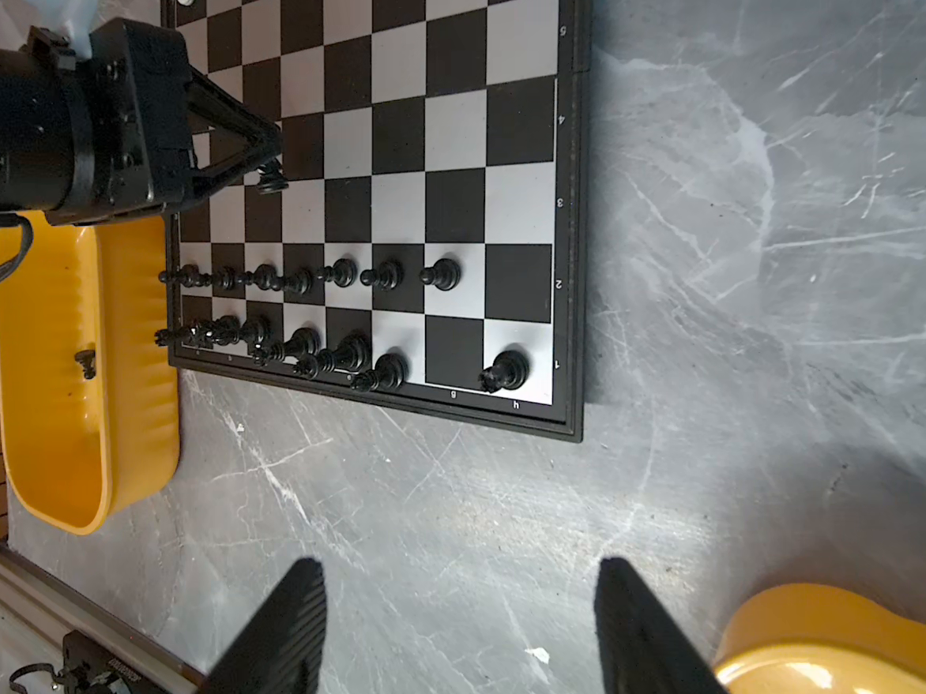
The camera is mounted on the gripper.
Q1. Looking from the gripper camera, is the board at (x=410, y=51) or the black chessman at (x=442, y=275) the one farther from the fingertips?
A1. board

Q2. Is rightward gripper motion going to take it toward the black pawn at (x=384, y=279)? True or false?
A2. false

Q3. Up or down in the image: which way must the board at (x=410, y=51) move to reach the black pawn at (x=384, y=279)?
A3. down

